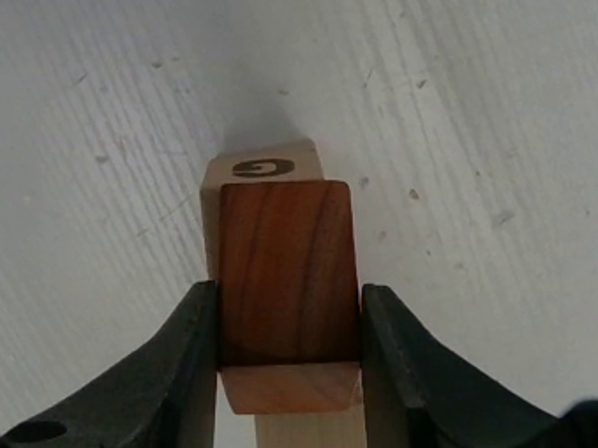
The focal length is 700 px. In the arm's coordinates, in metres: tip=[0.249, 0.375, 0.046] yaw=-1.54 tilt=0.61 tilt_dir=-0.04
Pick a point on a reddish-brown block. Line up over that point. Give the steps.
Reddish-brown block: at (288, 268)
Going straight down, the gripper lands at: (297, 283)
Offset right in the image ≈ -0.002 m
Offset up in the image ≈ 0.005 m
Image right, in the arm's axes = (cos(yaw), sin(yaw)) = (cos(-1.54), sin(-1.54)) = (0.031, -1.000)
Image up, in the arm's axes = (-sin(yaw), cos(yaw)) = (1.000, 0.031)
Move = offset right * image right + offset up * image up = -0.002 * (0.031, -1.000) + 0.005 * (1.000, 0.031) = (0.005, 0.002) m
Goal = tip + move = (0.249, 0.375) + (0.005, 0.002) = (0.254, 0.377) m
Length of the move = sqrt(0.005^2 + 0.002^2) = 0.005 m
Lined up already (within 0.02 m)? 0.005 < 0.02, so yes
